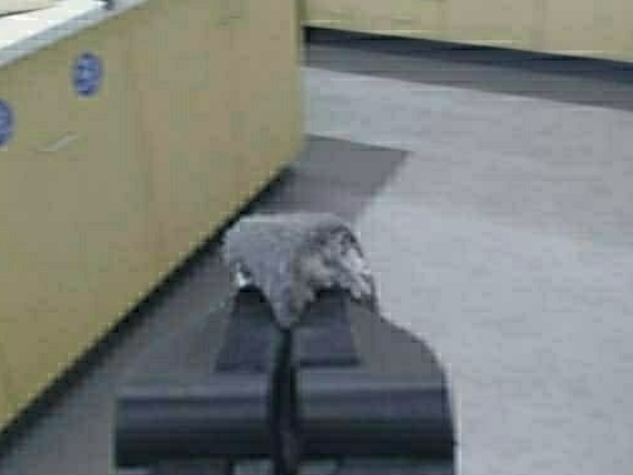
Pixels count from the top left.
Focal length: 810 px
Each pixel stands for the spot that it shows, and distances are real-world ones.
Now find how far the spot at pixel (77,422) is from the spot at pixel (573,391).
About 109 cm

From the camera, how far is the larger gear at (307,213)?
I don't see the larger gear anywhere in the frame.

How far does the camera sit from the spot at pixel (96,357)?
About 194 cm

